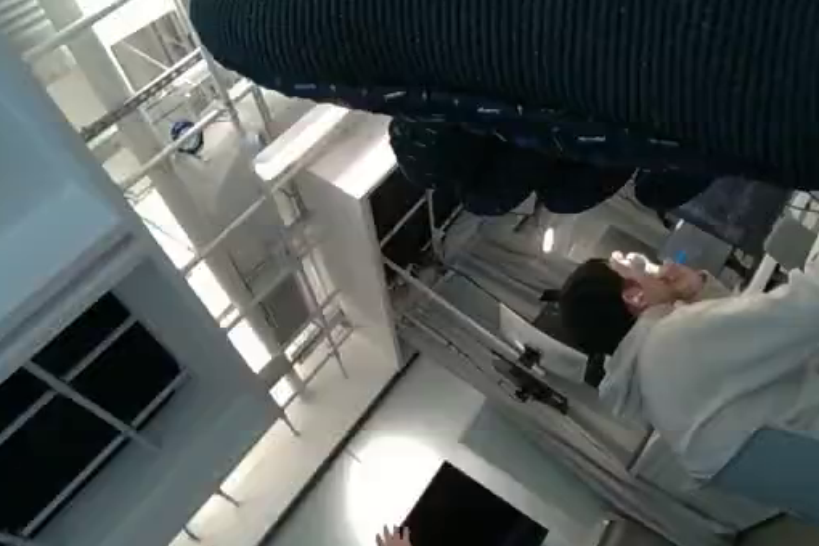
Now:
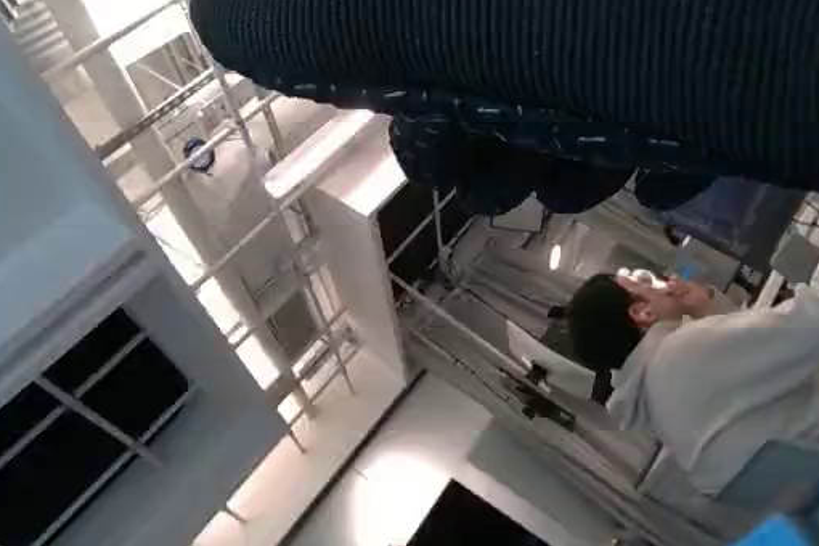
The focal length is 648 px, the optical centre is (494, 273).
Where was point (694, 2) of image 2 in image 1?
on the gripper
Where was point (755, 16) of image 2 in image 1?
on the gripper
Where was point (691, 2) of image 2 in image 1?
on the gripper
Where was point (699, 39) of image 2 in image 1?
on the gripper
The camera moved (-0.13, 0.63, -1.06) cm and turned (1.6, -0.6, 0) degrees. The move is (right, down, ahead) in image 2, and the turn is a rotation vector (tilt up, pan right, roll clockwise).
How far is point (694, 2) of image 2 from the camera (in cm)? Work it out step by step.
Match in image 1: it moves with the camera, so can't triangulate
Depth by eye ≈ 6.6 cm
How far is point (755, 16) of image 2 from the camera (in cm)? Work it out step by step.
Match in image 1: it moves with the camera, so can't triangulate
Depth by eye ≈ 6.4 cm
